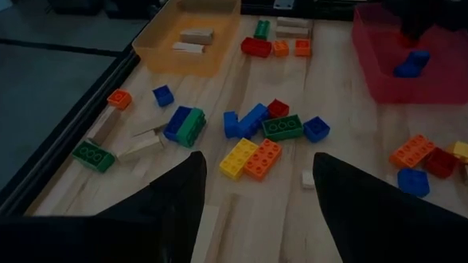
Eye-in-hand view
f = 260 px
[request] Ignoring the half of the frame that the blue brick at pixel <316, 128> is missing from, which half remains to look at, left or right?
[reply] right
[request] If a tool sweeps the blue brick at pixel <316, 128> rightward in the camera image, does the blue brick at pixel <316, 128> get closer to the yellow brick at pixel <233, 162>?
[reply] no
